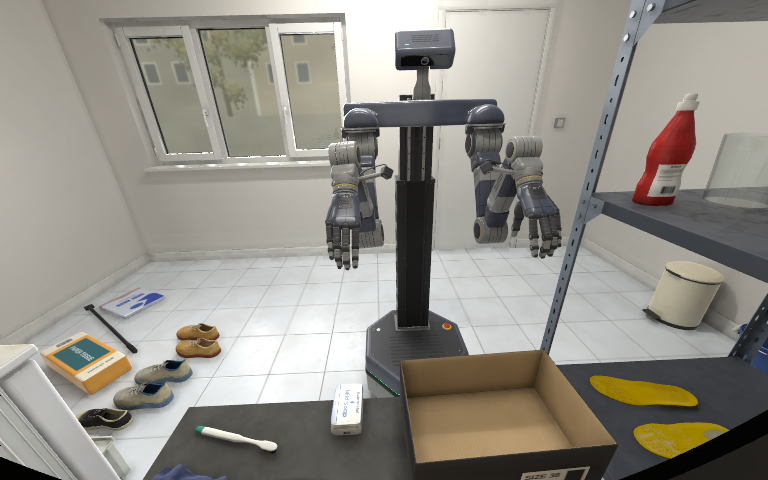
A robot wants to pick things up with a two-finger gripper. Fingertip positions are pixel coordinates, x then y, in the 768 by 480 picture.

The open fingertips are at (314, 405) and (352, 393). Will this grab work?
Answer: No

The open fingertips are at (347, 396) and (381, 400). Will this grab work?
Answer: No

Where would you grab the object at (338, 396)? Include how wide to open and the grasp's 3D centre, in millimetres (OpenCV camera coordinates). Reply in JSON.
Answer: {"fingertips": [[330, 412], [367, 409]], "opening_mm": 80, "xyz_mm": [-74, 363, 591]}

